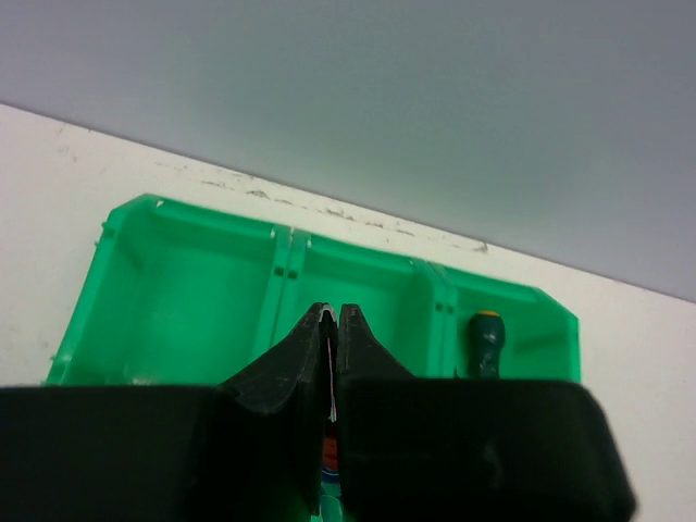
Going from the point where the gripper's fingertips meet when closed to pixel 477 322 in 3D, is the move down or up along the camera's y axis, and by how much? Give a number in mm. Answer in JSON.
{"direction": "down", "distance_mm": 33}

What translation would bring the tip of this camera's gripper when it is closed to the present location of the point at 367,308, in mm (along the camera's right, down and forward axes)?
(20, 20, 226)

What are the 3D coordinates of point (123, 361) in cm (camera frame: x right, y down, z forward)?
(-16.8, 7.0, 31.1)

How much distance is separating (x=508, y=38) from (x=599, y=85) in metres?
0.067

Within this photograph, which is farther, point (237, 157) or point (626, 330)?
point (626, 330)

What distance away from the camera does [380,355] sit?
0.315 feet

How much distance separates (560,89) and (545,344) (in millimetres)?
203

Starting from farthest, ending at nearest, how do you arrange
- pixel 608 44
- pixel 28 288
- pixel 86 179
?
1. pixel 86 179
2. pixel 28 288
3. pixel 608 44

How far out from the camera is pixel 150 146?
0.379m

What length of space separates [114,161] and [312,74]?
0.648ft

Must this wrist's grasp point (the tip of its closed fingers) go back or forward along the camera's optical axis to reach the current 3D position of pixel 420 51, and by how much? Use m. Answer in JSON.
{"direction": "forward", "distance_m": 0.106}

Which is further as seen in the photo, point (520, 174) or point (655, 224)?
point (655, 224)

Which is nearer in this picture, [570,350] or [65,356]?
[65,356]

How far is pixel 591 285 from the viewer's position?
0.457 metres

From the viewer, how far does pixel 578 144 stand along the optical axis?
0.991 feet

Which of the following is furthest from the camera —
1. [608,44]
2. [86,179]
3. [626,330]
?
[626,330]

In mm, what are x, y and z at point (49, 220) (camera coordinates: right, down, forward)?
(-240, -37, 334)

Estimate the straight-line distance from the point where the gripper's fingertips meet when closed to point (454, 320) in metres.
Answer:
0.184

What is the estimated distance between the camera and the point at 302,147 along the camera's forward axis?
35.3 centimetres

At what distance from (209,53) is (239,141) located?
8.5 centimetres

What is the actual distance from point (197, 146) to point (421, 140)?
0.639 feet

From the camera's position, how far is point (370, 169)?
1.196 feet

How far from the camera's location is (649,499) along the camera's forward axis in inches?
15.45

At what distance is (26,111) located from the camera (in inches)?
14.20

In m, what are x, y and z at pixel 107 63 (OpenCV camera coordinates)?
(-0.177, -0.147, 0.304)

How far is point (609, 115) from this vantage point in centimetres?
27.5

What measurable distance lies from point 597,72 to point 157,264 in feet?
1.095
